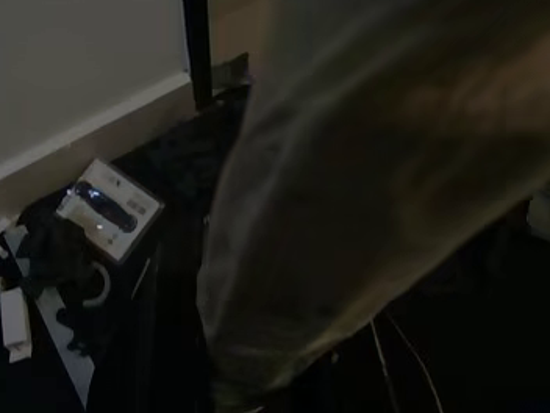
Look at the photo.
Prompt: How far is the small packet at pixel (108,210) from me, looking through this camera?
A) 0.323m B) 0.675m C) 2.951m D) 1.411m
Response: B

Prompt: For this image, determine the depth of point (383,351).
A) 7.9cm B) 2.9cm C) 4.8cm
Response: A

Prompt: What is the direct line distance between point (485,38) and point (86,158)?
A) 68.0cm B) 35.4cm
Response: A

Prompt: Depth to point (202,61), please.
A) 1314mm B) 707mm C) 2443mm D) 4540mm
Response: B

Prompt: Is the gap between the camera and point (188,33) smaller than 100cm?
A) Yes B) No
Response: A

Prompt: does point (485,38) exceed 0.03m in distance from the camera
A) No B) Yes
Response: B

